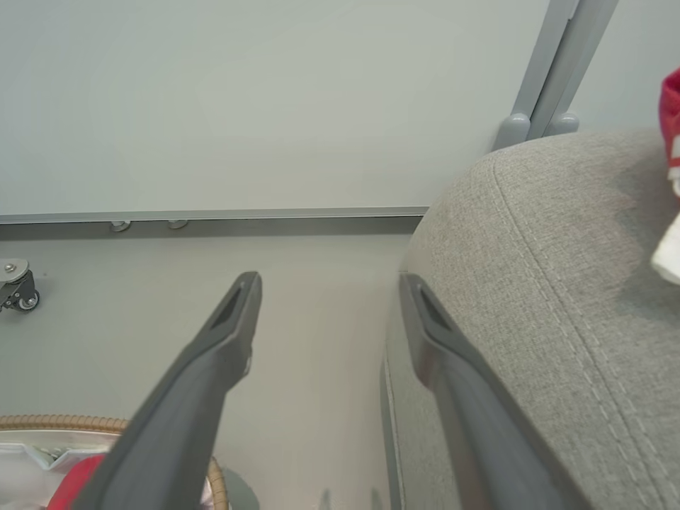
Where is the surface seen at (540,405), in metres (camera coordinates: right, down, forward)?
(0.079, 0.059, 0.141)

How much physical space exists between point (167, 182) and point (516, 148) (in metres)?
0.489

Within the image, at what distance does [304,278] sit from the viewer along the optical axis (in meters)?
0.576

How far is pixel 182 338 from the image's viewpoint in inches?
19.55

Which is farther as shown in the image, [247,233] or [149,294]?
[247,233]

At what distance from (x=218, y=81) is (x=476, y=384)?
47.1cm

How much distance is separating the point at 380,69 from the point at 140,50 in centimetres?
29.3

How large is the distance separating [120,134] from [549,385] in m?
0.562

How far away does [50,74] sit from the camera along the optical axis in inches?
15.96

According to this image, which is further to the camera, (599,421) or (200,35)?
(200,35)

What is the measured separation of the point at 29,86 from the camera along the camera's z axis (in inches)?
16.26

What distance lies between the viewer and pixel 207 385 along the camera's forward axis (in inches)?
2.78

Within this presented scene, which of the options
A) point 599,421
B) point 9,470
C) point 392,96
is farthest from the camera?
point 392,96

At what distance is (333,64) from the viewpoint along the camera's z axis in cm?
42.4

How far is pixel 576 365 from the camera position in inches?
5.42

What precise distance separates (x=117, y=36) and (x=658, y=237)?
20.64 inches

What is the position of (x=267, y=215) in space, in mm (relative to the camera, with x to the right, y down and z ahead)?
(-125, -67, 588)

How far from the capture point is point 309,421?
0.420 meters

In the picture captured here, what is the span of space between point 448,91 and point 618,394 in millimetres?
423

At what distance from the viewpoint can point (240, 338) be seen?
0.279ft

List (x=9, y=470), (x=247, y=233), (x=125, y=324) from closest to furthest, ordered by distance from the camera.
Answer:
(x=9, y=470) → (x=125, y=324) → (x=247, y=233)

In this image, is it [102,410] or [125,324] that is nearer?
[102,410]

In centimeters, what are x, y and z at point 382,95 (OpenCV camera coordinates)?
(5.4, -20.7, 45.6)
